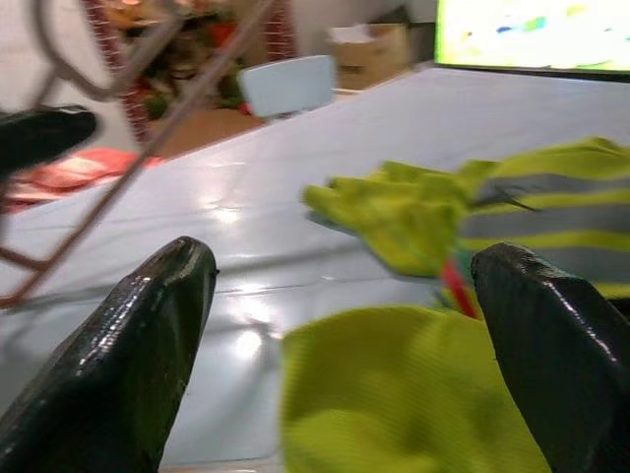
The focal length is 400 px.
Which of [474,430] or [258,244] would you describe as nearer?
[474,430]

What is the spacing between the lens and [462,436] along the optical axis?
5.26 inches

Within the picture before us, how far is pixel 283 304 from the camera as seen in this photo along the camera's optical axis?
0.747 ft

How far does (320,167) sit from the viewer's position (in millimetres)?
385

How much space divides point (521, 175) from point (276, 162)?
0.25 metres

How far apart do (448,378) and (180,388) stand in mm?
100

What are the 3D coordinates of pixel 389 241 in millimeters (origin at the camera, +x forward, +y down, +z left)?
(254, 6, -46)

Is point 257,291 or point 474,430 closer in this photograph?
point 474,430

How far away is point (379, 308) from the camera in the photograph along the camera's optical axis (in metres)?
0.15

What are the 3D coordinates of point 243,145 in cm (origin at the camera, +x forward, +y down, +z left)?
(45.8, -10.0, 8.5)

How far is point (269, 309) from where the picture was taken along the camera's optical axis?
0.23 m

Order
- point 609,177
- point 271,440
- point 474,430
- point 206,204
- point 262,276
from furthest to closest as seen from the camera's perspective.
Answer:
point 206,204
point 262,276
point 609,177
point 271,440
point 474,430

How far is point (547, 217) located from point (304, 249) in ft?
0.47

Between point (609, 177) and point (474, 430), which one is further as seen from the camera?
point (609, 177)

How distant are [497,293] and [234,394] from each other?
134 millimetres

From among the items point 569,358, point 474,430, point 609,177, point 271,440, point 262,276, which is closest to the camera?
point 569,358

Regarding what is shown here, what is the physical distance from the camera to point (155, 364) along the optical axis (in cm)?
6.7

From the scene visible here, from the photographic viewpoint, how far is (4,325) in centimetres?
23.2

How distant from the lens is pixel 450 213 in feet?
0.82

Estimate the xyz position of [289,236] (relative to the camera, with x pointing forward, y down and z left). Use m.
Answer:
(0.285, 0.003, 0.020)

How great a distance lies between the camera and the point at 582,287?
72 mm

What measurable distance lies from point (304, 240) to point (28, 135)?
0.578 ft

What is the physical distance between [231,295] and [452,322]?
0.14m
